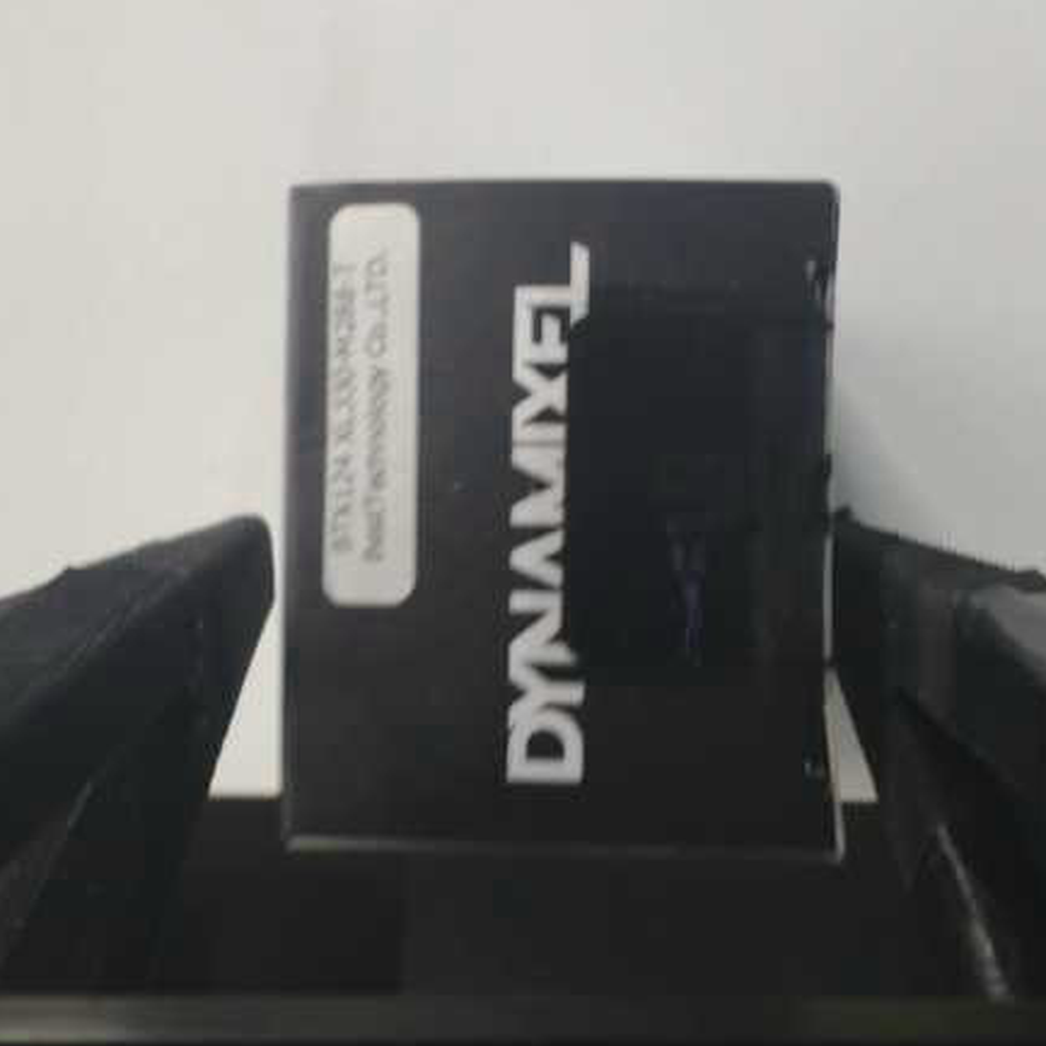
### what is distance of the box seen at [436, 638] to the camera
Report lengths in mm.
Around 130mm.

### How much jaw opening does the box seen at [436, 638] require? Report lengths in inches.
Around 1.9in.

